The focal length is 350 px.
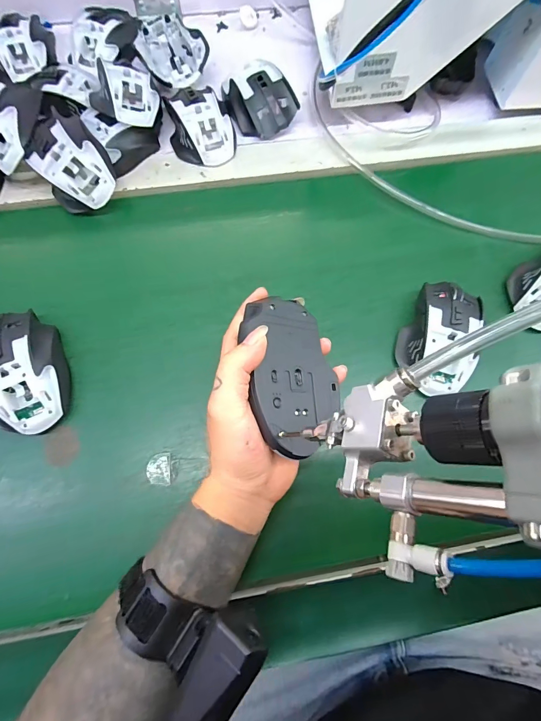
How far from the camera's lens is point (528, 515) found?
9.5 centimetres

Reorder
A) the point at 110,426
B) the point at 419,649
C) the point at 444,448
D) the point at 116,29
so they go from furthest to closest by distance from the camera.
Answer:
the point at 116,29 > the point at 419,649 > the point at 110,426 > the point at 444,448

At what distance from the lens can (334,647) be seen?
0.275 m

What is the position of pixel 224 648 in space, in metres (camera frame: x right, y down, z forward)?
(-0.025, 0.159, 0.194)

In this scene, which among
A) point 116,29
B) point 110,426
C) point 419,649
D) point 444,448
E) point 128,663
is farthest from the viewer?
point 116,29

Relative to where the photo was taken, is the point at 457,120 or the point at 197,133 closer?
the point at 197,133

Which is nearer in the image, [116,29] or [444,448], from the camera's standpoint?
[444,448]

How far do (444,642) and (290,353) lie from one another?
37.3 centimetres

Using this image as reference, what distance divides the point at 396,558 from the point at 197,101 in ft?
1.534

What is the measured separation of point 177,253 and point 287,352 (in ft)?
0.708

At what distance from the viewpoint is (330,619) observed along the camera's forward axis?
28.1cm

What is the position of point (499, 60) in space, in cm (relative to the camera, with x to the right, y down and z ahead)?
(27.7, -36.3, 42.6)

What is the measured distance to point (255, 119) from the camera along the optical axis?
1.335ft

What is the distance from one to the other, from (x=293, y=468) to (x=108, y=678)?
0.526ft

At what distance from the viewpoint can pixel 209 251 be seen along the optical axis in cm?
39.3

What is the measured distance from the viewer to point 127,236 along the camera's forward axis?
0.402 m

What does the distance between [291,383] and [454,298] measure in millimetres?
201

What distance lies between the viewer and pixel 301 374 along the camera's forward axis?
0.833 feet

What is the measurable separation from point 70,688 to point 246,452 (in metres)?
0.166

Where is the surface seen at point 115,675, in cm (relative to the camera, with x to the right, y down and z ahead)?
(-8.8, 18.0, 20.1)

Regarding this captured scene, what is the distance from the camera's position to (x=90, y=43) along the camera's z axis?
0.432 meters

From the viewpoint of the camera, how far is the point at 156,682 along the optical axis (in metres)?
0.208

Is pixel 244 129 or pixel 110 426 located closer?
pixel 110 426
